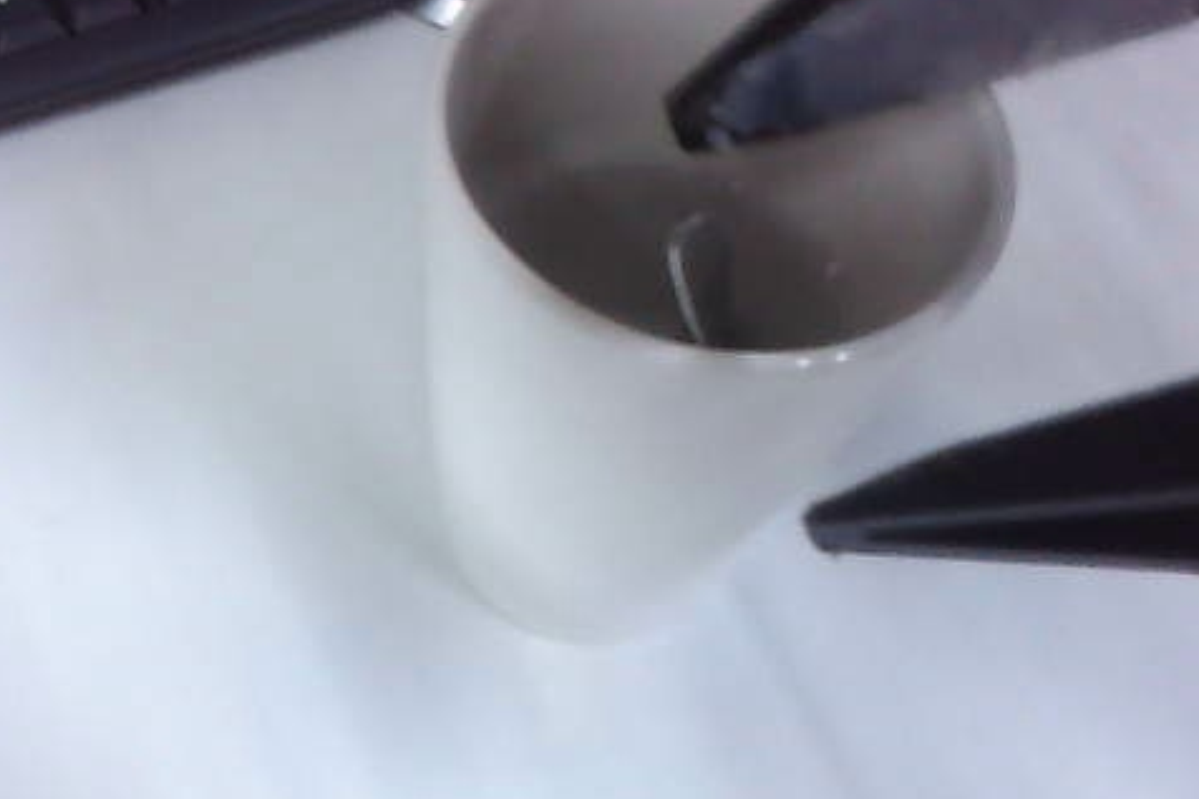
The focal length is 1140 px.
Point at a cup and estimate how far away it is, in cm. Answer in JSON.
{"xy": [749, 281], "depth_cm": 22.9}
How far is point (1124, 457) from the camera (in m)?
0.106
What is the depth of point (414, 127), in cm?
32.0
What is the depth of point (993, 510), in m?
0.115
